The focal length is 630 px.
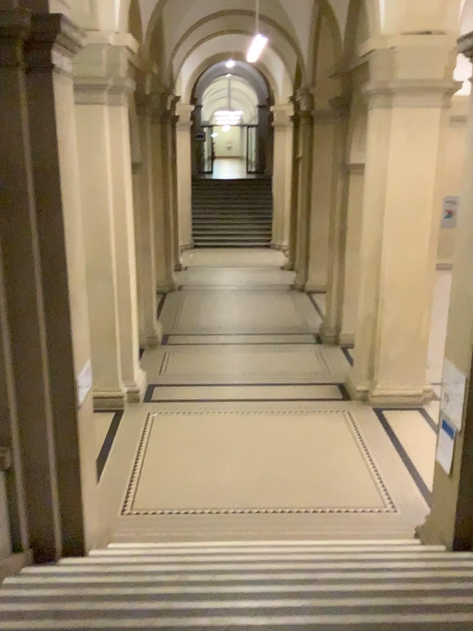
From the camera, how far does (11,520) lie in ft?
14.3

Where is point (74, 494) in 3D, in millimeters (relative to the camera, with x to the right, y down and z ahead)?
(-1231, 1353, 4779)

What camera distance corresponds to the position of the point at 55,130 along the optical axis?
4132mm

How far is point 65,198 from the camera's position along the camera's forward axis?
4.33 meters

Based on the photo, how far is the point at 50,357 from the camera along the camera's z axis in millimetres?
4533

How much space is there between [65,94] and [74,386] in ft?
6.74

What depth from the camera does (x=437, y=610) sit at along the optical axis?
305 cm

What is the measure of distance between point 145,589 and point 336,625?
117 centimetres

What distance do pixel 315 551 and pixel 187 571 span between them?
106cm

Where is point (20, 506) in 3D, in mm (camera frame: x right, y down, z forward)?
(-1511, 1333, 4413)

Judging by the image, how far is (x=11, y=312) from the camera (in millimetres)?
4247

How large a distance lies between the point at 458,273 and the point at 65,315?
114 inches

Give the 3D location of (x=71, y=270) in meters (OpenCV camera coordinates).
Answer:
(-1.17, -0.32, 4.45)

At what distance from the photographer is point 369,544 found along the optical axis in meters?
4.72

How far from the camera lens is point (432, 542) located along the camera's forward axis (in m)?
4.82

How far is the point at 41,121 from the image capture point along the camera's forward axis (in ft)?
13.2
